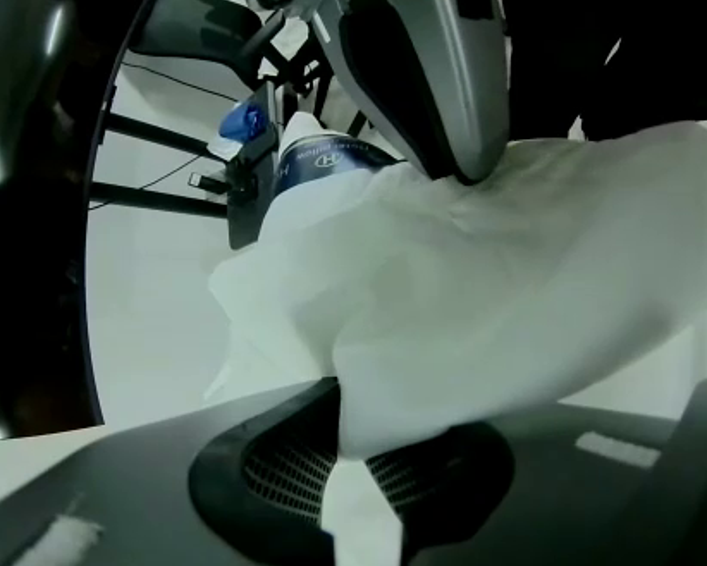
How distant is the surface at [265, 191] from the surface at [165, 209]? Answer: 0.293m
Find the distance between the surface at [233, 140] and the surface at [341, 50]. Answer: 0.691m
closer one? the surface at [165, 209] / the surface at [286, 210] Answer: the surface at [286, 210]
Along the viewing direction, how far away is the surface at [214, 226]? Answer: 0.969m
Depth estimate for the surface at [341, 50], please. Answer: 0.090m
Tell me the distance from the viewpoint to the surface at [269, 45]. Answer: 0.628m
